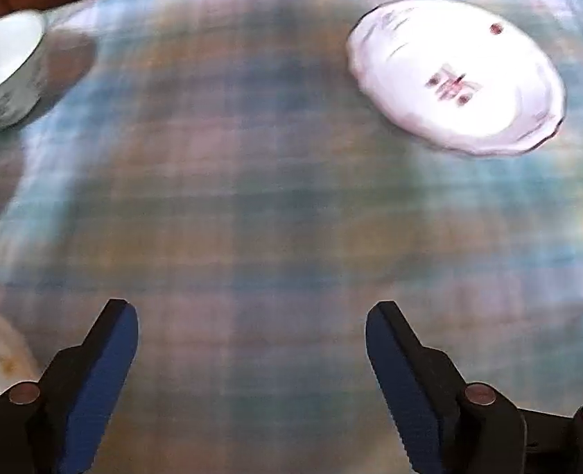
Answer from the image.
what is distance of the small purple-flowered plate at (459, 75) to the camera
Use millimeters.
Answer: 310 millimeters.
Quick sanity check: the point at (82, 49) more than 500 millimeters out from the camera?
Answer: No.
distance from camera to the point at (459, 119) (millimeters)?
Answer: 289 millimeters.
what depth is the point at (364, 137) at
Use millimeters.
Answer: 292 millimeters.
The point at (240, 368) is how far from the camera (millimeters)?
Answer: 225 millimeters.
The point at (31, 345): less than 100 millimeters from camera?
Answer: No.
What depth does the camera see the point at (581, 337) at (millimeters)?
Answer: 219 millimeters.
